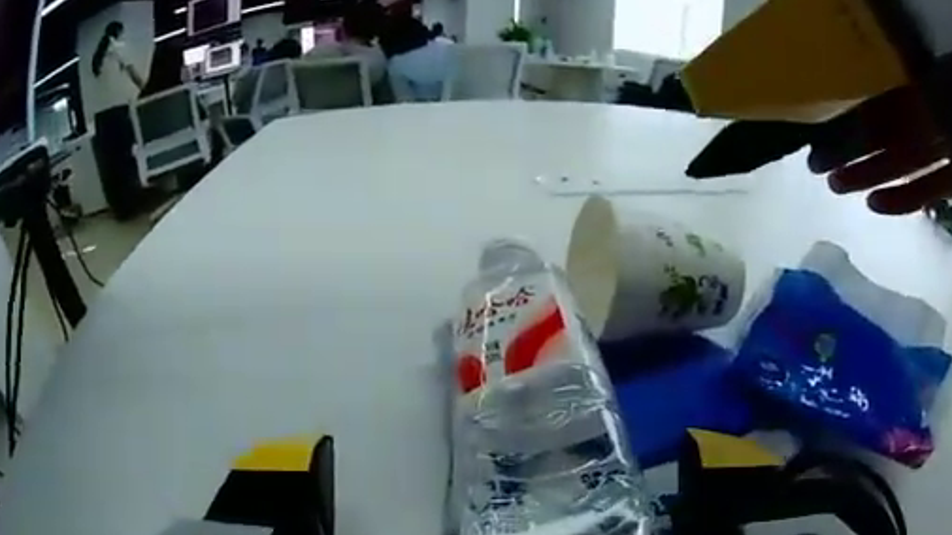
A lid slides in horizontally and hides the red-and-white label at 511,334 only after hiding the blue packet at 820,381. From which side of the image does it enter: left or right?
right
In a swap of the paper cup at 645,277 and the blue packet at 820,381, is the blue packet at 820,381's trip across the image toward the right or left?
left
